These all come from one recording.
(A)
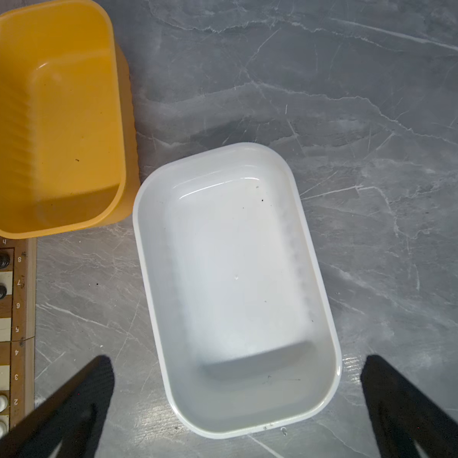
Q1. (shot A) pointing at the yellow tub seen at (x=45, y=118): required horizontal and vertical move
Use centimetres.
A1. 25.1 to the left, then 4.6 up

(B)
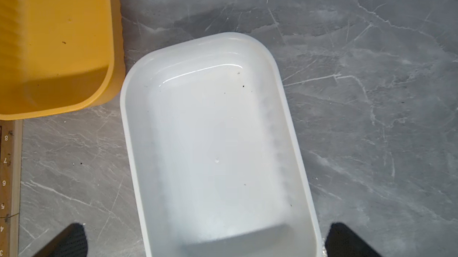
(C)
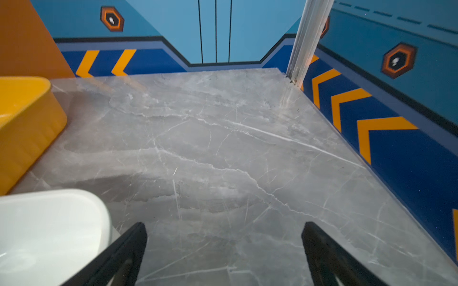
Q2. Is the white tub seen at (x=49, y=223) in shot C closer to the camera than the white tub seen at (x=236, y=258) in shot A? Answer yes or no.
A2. Yes.

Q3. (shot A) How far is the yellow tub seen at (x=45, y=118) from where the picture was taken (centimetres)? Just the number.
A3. 34.5

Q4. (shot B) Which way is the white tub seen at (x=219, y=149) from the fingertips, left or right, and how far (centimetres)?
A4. 2.0 to the right

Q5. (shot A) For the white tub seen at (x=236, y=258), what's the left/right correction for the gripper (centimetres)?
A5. 0.3 to the right

